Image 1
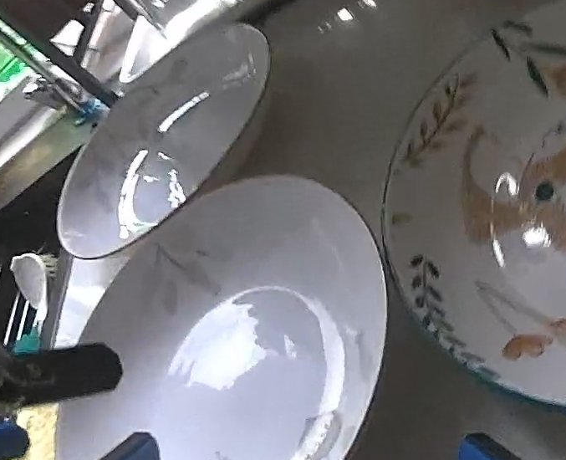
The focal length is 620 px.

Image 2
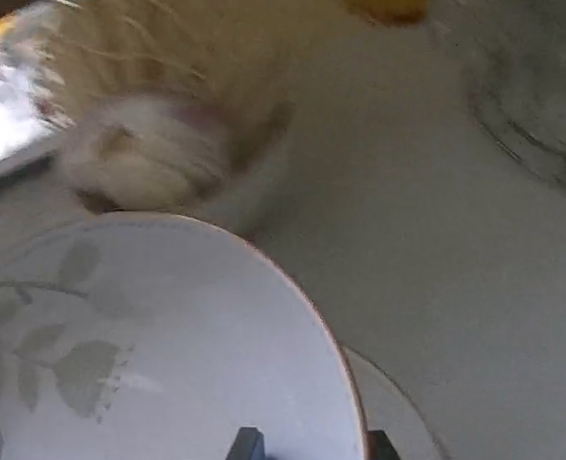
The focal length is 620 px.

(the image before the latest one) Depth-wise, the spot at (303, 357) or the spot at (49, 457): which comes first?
the spot at (303, 357)
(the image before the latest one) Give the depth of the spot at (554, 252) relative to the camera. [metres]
0.207 m
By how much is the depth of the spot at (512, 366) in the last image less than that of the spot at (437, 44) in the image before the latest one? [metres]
0.085 m
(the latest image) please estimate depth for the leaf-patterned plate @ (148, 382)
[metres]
0.178 m
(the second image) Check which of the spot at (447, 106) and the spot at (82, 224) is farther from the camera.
the spot at (447, 106)
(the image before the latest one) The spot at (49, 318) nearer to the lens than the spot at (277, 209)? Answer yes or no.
no
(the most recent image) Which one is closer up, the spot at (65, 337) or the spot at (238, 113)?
the spot at (65, 337)
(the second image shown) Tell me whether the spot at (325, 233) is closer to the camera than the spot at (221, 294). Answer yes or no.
no
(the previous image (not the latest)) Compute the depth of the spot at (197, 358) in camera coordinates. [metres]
0.300 m
